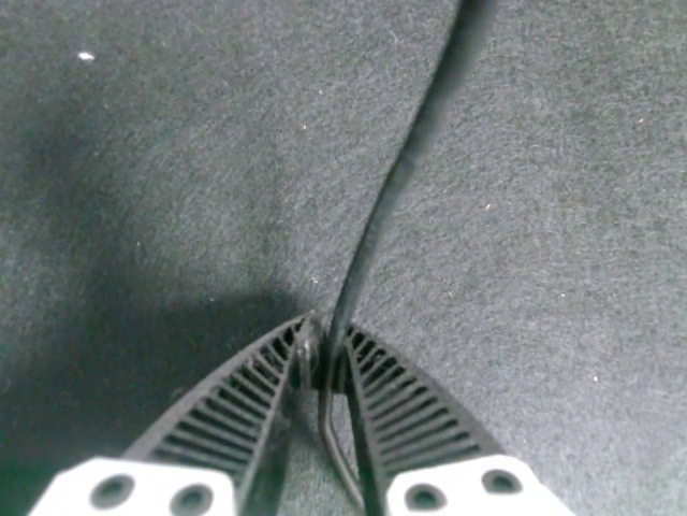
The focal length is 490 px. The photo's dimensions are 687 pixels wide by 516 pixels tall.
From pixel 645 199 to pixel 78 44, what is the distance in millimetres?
199

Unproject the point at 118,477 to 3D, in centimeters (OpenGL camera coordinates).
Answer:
(-3.3, -3.4, -7.4)

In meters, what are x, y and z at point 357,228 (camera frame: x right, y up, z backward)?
(0.006, 0.007, -0.158)

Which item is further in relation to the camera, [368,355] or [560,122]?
[560,122]

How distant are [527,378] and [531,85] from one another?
97mm

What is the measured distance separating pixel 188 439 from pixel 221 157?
0.332ft

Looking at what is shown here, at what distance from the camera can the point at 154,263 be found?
0.16 m

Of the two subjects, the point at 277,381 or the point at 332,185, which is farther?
the point at 332,185

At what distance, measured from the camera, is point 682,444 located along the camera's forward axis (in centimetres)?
14.3

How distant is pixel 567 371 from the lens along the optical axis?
14.9 cm

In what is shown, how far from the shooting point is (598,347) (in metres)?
0.15

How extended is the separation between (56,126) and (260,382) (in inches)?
4.83

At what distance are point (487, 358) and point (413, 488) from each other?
82 mm

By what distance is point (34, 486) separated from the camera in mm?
143

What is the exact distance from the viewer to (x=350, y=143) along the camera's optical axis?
0.16 metres

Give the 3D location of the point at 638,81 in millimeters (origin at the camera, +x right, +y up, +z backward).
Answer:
(102, 57, -166)

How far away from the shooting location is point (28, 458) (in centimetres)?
14.5

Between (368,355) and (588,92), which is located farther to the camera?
(588,92)

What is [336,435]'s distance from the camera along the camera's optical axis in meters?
0.14

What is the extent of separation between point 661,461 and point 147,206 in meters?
0.17

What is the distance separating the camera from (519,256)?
15.6 cm
